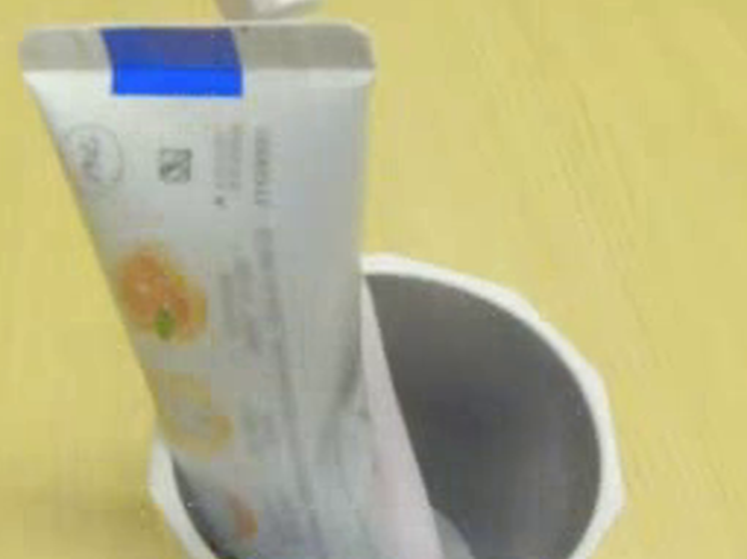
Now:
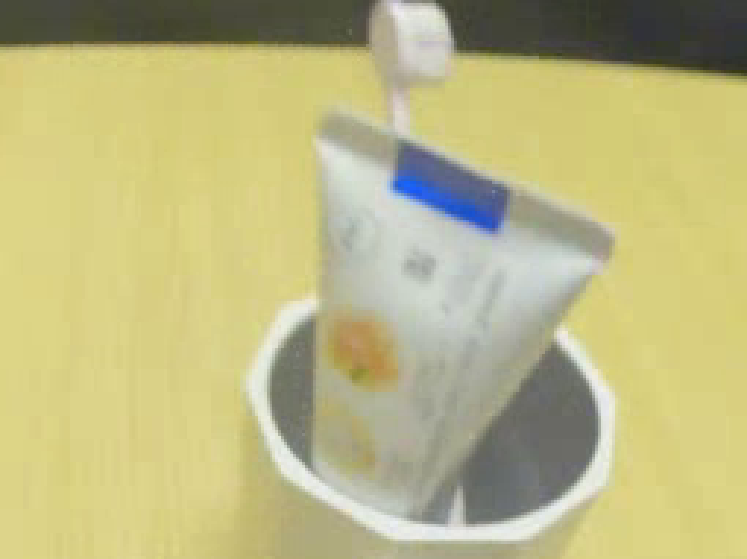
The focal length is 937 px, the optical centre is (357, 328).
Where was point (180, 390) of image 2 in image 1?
[742, 284]
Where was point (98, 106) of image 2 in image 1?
out of view
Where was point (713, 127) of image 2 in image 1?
out of view
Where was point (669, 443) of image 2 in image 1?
out of view
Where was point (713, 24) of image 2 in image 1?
out of view
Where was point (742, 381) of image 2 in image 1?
out of view
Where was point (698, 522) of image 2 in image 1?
out of view
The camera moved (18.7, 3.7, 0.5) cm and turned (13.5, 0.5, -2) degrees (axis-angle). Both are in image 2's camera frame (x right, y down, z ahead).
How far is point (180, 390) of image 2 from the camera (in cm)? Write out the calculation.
Match in image 1: (742, 284)
Lens distortion: too large to triangulate
Depth by eye ≈ 29.7 cm
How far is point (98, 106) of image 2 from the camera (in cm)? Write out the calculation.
Match in image 1: out of view, so can't triangulate
Depth by eye ≈ 43.7 cm
